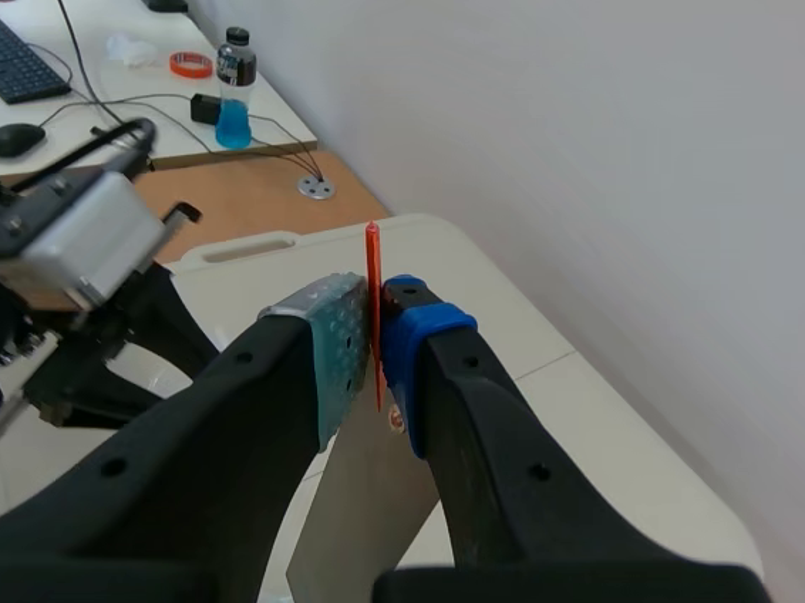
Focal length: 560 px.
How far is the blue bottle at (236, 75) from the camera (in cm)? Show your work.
Physical size ≈ 22.7 cm
Edge pixels: (236, 27), (236, 148)
Size in the image = 148 − 27 = 121 px
Depth = focal length × physical size ÷ size in the image = 560 × 22.7 ÷ 121 = 105.1 cm
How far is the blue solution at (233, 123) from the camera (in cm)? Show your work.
Physical size ≈ 9.2 cm
Edge pixels: (233, 100), (233, 148)
Size in the image = 148 − 100 = 48 px
Depth = focal length × physical size ÷ size in the image = 560 × 9.2 ÷ 48 = 107.3 cm
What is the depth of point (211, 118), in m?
1.113
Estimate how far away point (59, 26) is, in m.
1.246
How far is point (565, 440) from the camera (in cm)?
53.5
